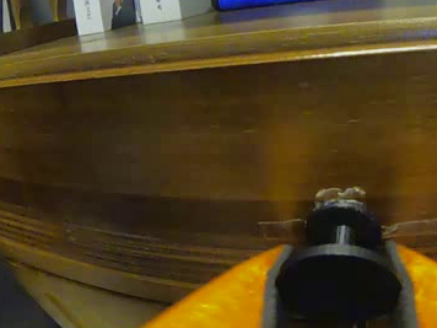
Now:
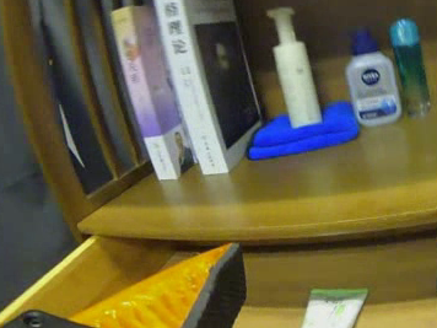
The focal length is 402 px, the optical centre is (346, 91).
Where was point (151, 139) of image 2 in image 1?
out of view
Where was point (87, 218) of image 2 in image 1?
out of view
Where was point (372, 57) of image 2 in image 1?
out of view
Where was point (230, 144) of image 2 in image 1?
out of view
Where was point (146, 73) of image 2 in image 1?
out of view
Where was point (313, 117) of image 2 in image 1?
out of view
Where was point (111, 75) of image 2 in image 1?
out of view
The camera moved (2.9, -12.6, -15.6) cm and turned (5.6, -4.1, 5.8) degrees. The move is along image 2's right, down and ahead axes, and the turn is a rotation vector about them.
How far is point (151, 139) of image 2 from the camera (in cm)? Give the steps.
Match in image 1: out of view, so can't triangulate
Depth by eye ≈ 43.7 cm
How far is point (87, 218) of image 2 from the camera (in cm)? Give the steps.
Match in image 1: out of view, so can't triangulate
Depth by eye ≈ 34.6 cm
